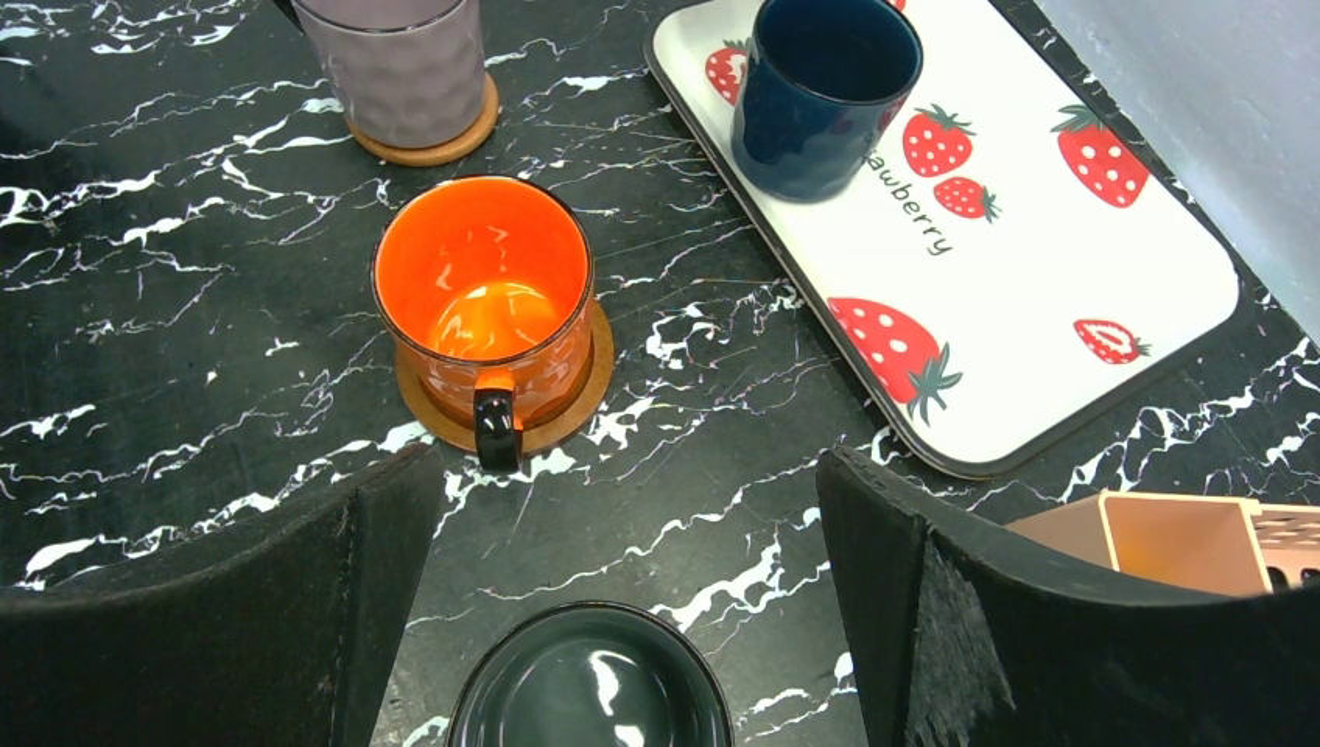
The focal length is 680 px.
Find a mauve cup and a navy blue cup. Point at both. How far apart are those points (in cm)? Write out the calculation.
Mauve cup: pixel (400, 53), depth: about 32.1 cm
Navy blue cup: pixel (832, 77), depth: about 39.2 cm
Gap in the image plane: about 22.5 cm
Depth gap = 39.2 - 32.1 = 7.1 cm
Distance = sqrt(gap in the image plane^2 + depth gap^2) = sqrt(22.5^2 + 7.1^2) = 23.6 cm
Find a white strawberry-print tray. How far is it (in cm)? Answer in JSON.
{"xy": [1011, 273], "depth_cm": 40.7}
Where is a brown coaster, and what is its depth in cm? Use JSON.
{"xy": [410, 156], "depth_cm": 38.5}
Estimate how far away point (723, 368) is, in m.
0.365
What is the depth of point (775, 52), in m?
0.379
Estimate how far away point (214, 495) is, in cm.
31.2
